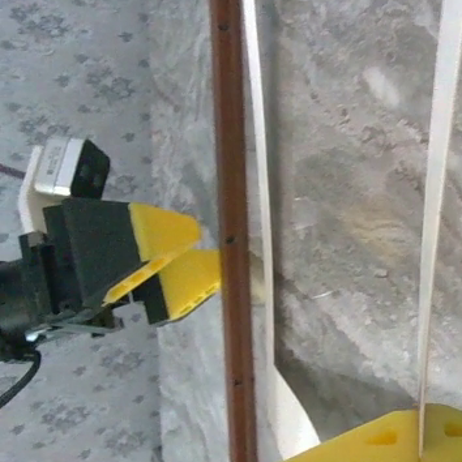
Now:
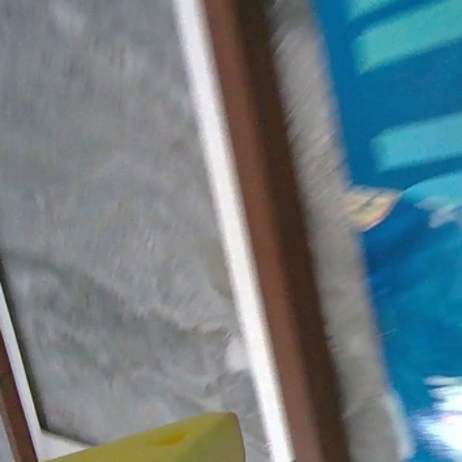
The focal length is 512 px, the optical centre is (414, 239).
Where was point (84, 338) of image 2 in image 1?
[309, 365]
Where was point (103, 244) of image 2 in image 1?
[358, 299]
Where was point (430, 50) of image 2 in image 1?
out of view
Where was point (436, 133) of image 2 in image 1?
out of view
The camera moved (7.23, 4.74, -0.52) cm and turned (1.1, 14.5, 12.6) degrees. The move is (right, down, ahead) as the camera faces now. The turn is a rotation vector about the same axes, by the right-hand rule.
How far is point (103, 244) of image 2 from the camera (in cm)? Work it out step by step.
Match in image 1: (358, 299)
Lens distortion: small
With the camera's turn undone = (358, 299) rotated by (-1.1, -14.5, -12.6) degrees = (238, 339)
Parallax in x = 238 - 103 = 135 px
Pixels from centre = 238 - 414 = -176 px
Depth = (focal length · move right - pixels from centre · move ahead) / parallax = (512 · 7.23 - (-176) · (-0.52)) / 135 = (3701.76 - 91.52) / 135 = 3610.24 / 135 = 26.7 cm
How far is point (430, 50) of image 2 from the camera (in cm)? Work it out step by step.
Match in image 1: out of view, so can't triangulate
Depth ≈ 13.4 cm
